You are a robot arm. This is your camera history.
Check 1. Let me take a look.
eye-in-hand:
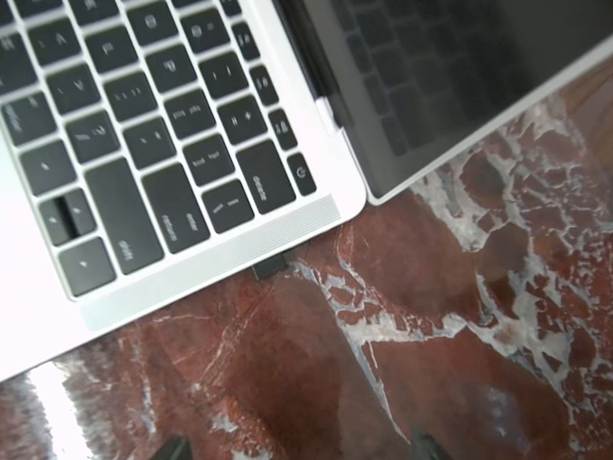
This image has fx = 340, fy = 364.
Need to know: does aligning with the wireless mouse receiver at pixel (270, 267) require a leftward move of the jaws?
Yep.
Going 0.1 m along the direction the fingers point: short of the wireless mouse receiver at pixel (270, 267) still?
Nope.
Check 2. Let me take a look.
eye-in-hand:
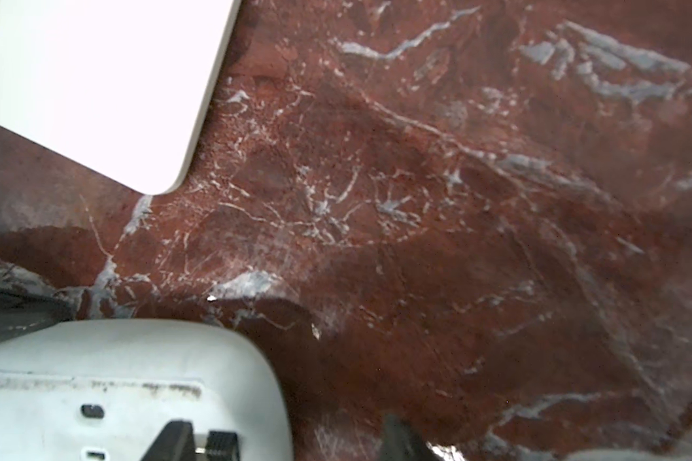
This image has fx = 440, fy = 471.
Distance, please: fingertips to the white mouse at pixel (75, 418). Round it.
0.07 m.
